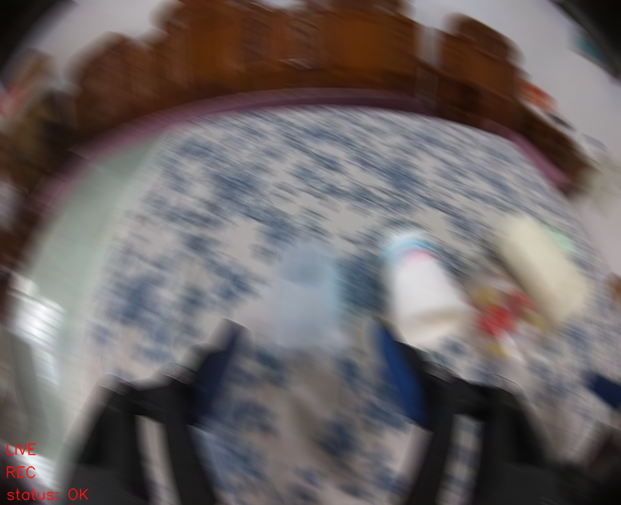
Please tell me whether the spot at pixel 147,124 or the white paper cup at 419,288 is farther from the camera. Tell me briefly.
The farther one is the spot at pixel 147,124.

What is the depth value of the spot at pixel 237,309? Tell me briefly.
Roughly 20.4 cm.

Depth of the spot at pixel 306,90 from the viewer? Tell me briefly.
About 90.0 cm.

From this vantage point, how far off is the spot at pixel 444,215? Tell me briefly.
27.3 cm, roughly.

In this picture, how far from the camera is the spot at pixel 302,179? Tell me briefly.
I'd estimate 30.7 cm.

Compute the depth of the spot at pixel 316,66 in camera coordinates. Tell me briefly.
It's about 82.0 cm away.

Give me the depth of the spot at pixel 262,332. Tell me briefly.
It's about 19.3 cm away.

